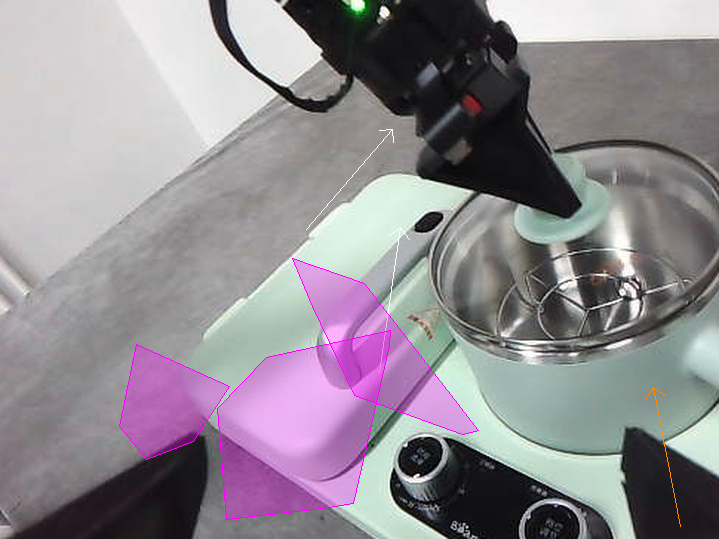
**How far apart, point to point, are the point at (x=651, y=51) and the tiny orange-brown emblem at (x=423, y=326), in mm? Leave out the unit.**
509

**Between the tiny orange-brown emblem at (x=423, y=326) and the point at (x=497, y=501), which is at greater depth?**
tiny orange-brown emblem at (x=423, y=326)

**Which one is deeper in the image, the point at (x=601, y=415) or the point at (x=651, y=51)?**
point at (x=651, y=51)

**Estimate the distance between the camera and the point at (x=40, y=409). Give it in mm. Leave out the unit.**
686

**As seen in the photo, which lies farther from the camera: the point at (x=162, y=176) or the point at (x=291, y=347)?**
point at (x=162, y=176)

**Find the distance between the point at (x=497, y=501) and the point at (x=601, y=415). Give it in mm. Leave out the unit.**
74

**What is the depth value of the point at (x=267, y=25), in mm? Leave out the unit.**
1234

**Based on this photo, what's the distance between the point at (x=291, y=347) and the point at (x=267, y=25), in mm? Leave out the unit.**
924

